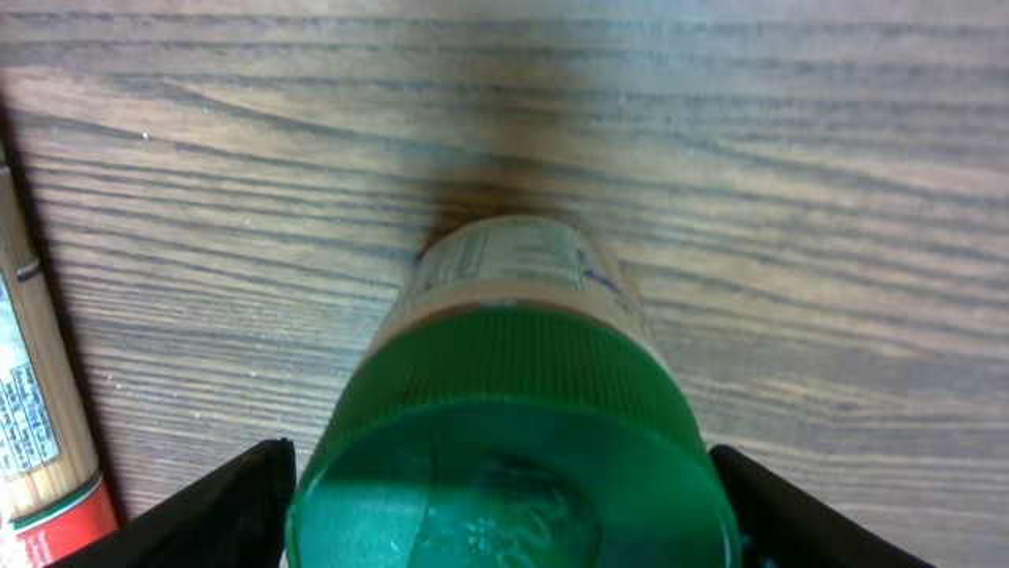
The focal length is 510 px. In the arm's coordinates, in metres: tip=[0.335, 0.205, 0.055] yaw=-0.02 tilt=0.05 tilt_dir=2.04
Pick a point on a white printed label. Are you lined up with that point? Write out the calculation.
White printed label: at (29, 448)
Going straight down, the gripper lands at: (505, 323)
Gap right in the image ≈ -0.140 m
Gap up in the image ≈ -0.036 m
Image right, in the arm's axes = (cos(yaw), sin(yaw)) = (cos(-0.02), sin(-0.02)) = (1.000, -0.020)
Image up, in the arm's axes = (-sin(yaw), cos(yaw)) = (0.020, 1.000)
Move = gap right * image right + gap up * image up = -0.140 * (1.000, -0.020) + (-0.036) * (0.020, 1.000) = (-0.141, -0.033) m
New position = tip + move = (0.335, 0.205) + (-0.141, -0.033) = (0.194, 0.172) m
Length of the move = sqrt((-0.141)^2 + (-0.033)^2) = 0.145 m
Lined up (within 0.02 m)? 0.145 >= 0.02, so no
